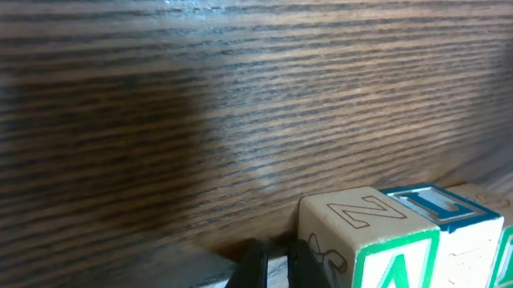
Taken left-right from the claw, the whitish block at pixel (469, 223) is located 2.4 in right.
